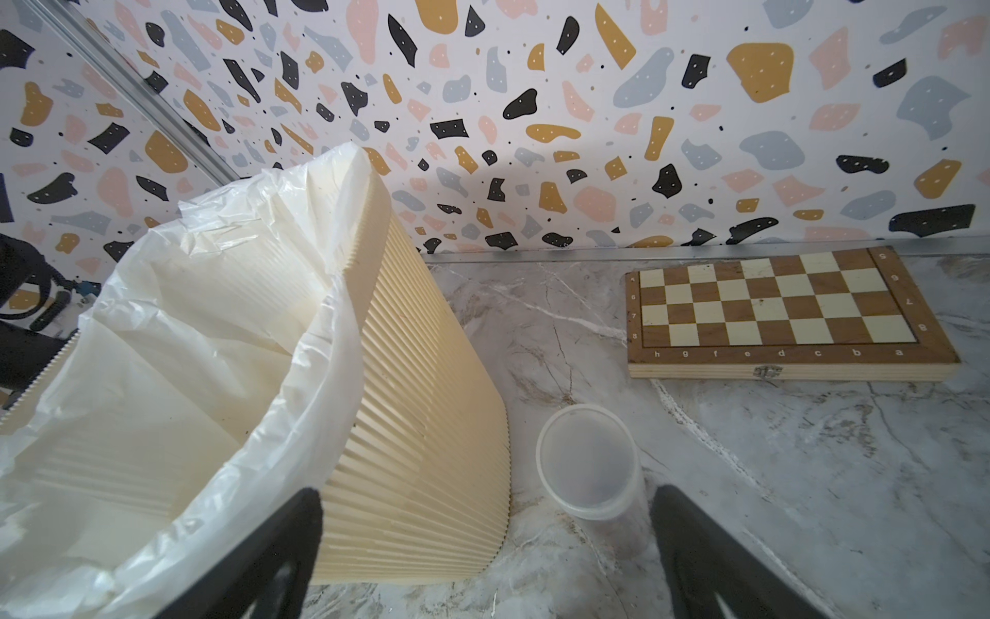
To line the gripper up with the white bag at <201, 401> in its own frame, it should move 9.5 inches to the left and 4.2 inches down.
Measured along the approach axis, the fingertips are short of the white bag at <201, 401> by 6.4 inches.
